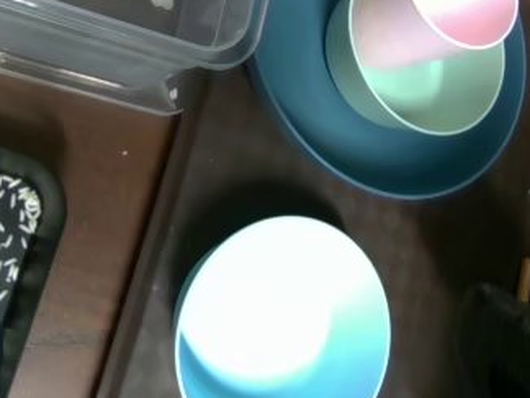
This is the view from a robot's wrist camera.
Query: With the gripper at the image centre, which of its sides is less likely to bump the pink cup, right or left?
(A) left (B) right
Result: (A)
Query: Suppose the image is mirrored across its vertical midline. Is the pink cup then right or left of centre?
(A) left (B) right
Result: (A)
